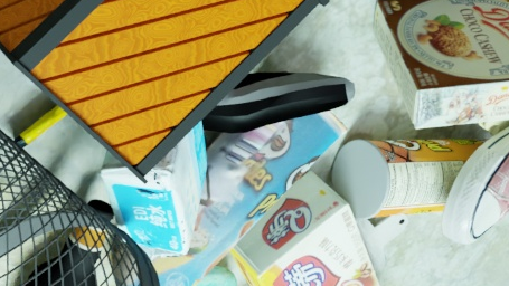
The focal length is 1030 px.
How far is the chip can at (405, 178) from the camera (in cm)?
102.7
